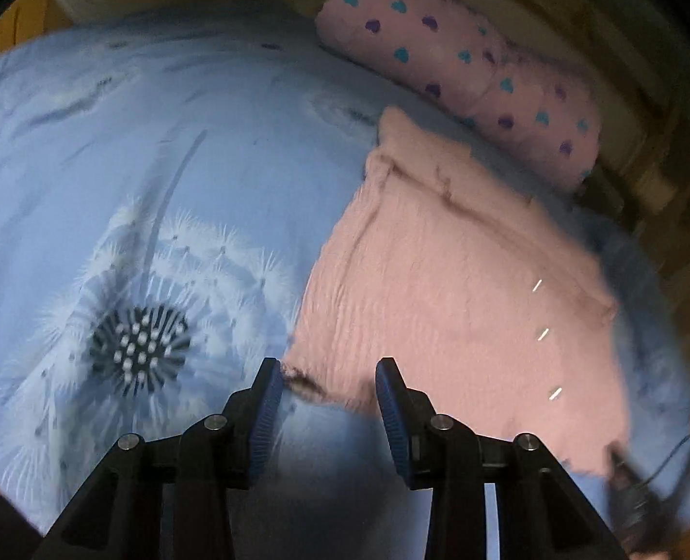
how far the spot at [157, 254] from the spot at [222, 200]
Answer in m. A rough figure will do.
0.06 metres

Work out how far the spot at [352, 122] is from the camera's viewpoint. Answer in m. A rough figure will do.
0.35 metres

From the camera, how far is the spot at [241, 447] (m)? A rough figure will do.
0.07 metres

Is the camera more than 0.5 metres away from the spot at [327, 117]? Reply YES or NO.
NO

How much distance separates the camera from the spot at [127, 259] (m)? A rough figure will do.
0.12 metres

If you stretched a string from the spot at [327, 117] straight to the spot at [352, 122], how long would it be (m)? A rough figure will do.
0.04 metres

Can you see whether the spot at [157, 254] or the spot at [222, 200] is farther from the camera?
The spot at [222, 200]

